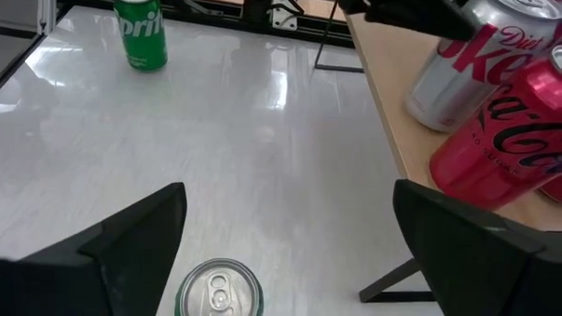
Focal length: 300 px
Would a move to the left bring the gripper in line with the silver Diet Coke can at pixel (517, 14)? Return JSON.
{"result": false}

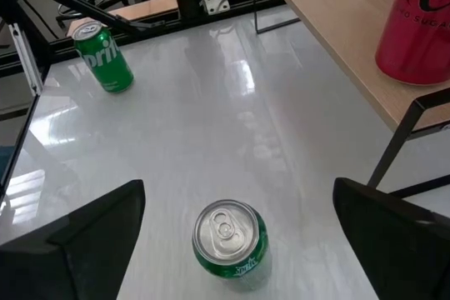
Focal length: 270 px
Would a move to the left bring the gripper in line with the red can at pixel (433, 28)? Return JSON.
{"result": false}

